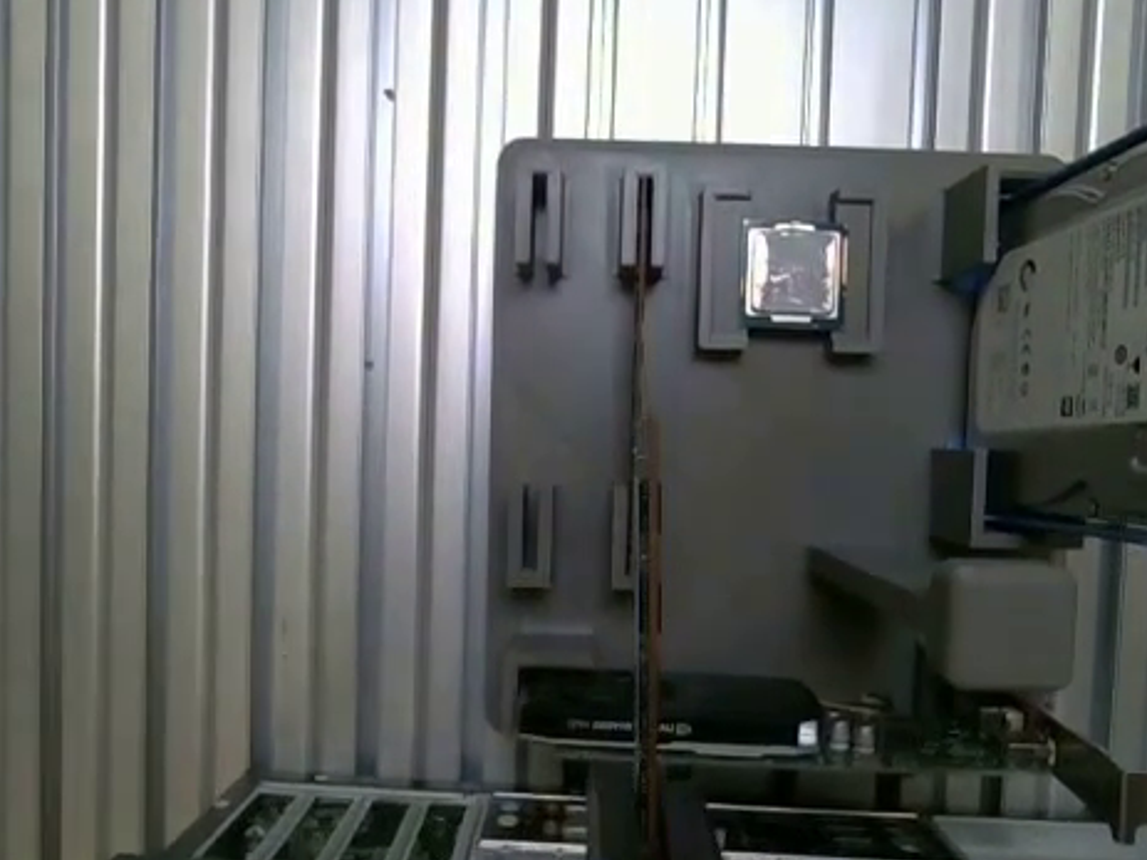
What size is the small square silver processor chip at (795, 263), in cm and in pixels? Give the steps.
Physical size: about 3.6 cm
Edges: (795, 221), (795, 328)
Size in pixels = 328 - 221 = 107 px
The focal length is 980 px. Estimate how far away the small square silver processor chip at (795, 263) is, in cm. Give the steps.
Distance = focal length * physical size / size in pixels = 980 * 3.6 / 107 = 33.0 cm
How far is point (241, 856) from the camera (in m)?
0.29
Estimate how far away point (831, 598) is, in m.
0.35
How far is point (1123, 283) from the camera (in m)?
0.26
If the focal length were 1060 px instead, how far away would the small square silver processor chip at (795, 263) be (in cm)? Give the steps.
Distance = focal length * physical size / size in pixels = 1060 * 3.6 / 107 = 35.7 cm
